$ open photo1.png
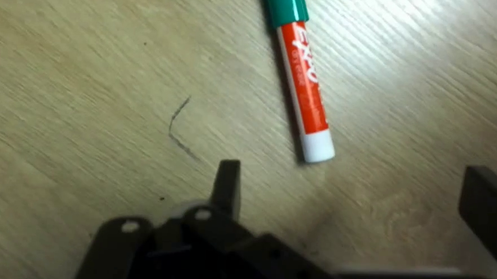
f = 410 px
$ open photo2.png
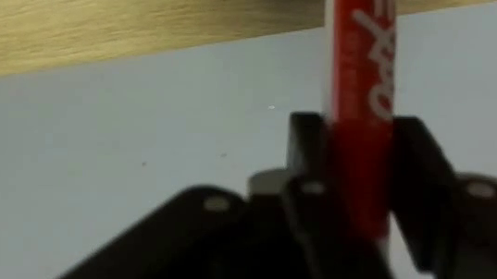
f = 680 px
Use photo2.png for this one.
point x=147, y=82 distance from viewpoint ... 76.6 centimeters.
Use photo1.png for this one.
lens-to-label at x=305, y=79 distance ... 23.7 centimeters.
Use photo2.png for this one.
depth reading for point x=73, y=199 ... 72.3 centimeters.
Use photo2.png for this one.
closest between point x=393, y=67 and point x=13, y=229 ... Point x=393, y=67.
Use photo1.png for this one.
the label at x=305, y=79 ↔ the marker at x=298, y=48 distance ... 1.8 centimeters.
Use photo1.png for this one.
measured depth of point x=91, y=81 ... 25.2 centimeters.
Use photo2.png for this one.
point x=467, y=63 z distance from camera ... 71.7 centimeters.
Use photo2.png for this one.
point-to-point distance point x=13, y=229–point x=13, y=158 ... 8.3 centimeters.
